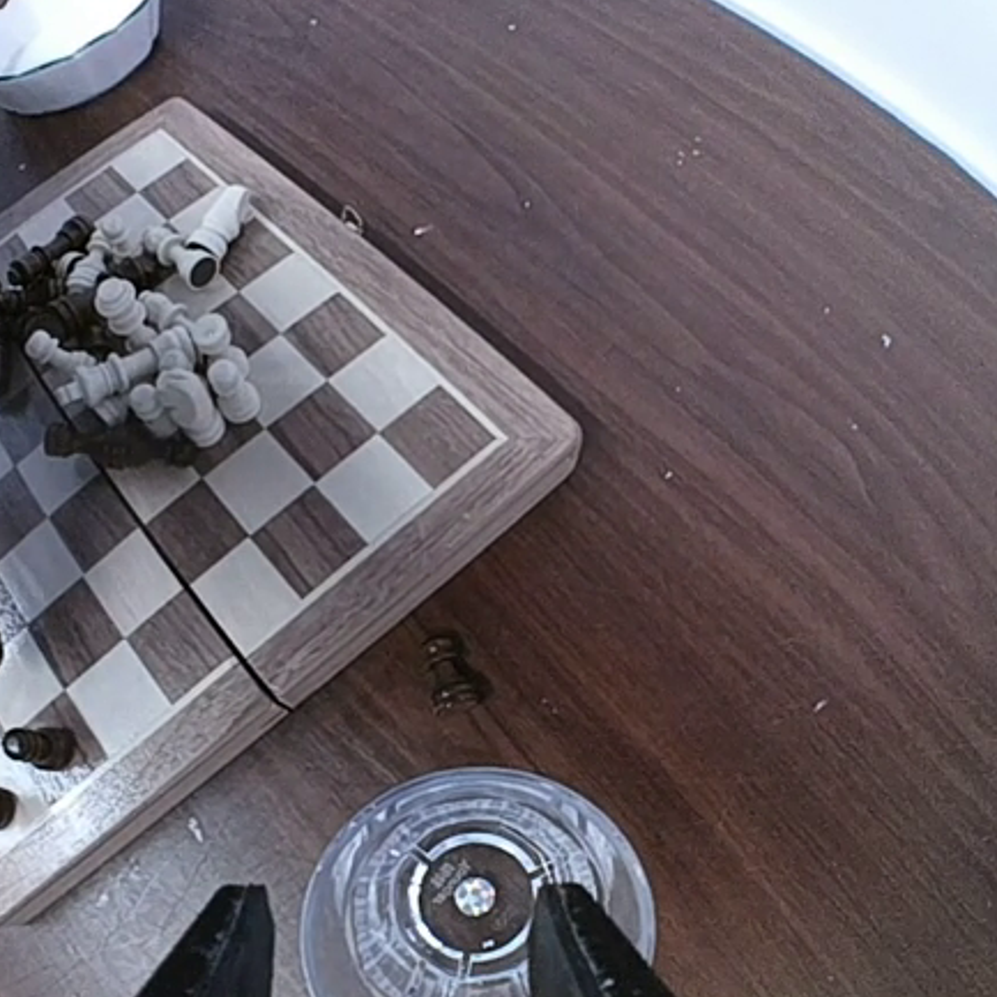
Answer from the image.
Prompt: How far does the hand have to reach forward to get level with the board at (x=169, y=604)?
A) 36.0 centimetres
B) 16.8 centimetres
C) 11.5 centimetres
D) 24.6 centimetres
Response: B

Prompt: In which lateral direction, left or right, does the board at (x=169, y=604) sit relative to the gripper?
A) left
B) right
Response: A

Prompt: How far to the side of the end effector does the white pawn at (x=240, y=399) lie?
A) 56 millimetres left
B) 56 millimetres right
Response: A

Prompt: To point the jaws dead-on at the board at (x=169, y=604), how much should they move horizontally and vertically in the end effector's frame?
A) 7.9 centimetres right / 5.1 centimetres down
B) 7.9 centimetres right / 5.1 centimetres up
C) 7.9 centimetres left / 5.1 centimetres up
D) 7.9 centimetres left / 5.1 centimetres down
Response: D

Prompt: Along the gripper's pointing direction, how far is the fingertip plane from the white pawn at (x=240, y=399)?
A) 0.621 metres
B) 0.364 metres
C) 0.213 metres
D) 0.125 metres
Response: C

